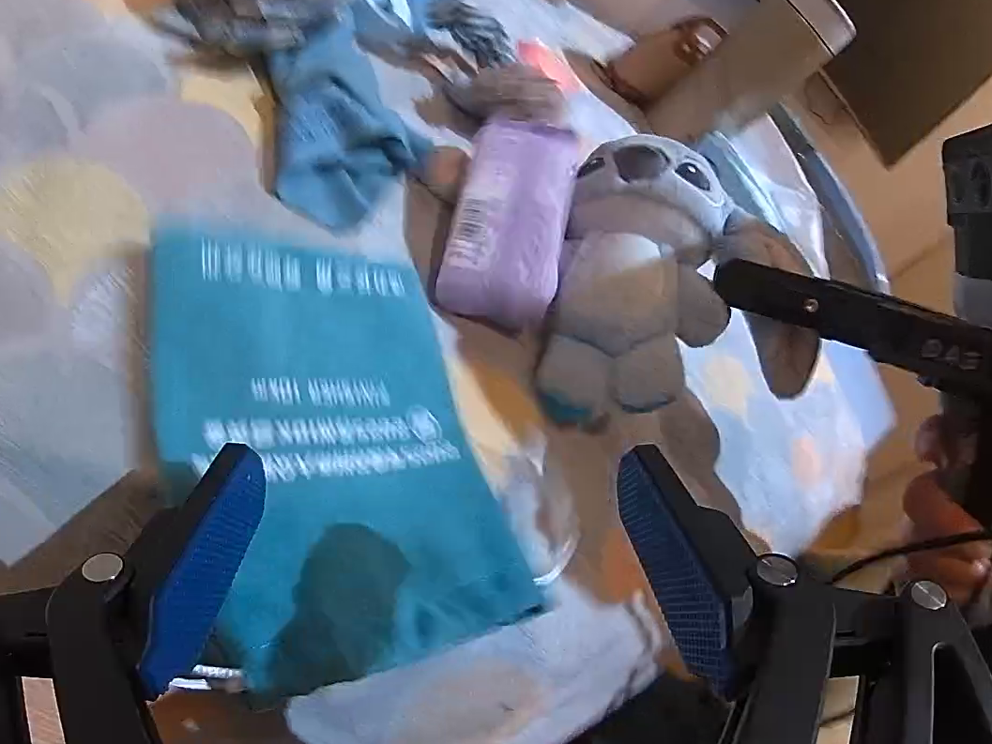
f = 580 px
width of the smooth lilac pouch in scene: 0.041 meters
